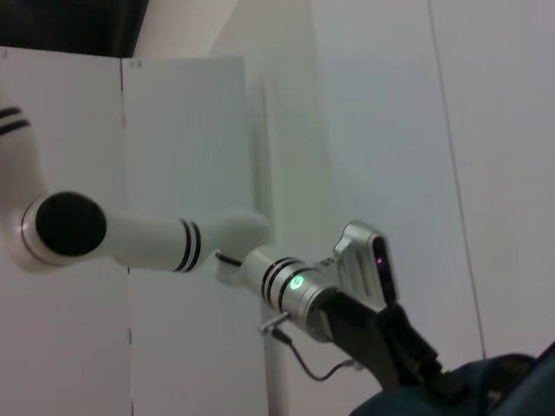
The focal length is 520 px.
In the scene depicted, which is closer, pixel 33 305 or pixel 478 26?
pixel 478 26

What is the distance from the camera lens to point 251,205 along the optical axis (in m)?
1.41

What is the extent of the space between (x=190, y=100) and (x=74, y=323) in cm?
68.3

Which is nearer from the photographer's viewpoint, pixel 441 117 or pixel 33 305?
pixel 441 117

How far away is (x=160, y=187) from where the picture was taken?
1.42 metres

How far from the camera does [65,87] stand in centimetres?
139.7

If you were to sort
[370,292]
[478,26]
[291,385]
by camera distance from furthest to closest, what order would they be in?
1. [291,385]
2. [478,26]
3. [370,292]

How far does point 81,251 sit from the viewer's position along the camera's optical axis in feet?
1.48

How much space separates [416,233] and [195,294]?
2.561ft

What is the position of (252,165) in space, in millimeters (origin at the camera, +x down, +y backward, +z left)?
(-121, -1453, 84)

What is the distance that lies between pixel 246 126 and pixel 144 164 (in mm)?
295

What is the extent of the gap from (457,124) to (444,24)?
6.14 inches

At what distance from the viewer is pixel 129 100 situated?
1425 mm

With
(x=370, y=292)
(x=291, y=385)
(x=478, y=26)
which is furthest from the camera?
(x=291, y=385)

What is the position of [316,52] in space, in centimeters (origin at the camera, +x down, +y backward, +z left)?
(-34.5, -115.4, -7.2)

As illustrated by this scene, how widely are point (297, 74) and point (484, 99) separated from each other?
1.905 ft

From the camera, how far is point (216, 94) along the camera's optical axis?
4.720ft

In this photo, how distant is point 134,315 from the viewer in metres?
1.48

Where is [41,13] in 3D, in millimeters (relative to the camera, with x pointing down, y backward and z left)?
(-1139, -3071, 1402)

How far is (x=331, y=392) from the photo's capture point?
1107mm

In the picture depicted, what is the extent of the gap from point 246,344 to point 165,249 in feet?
3.18

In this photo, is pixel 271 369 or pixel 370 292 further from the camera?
pixel 271 369

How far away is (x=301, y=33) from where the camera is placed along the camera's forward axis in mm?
1214
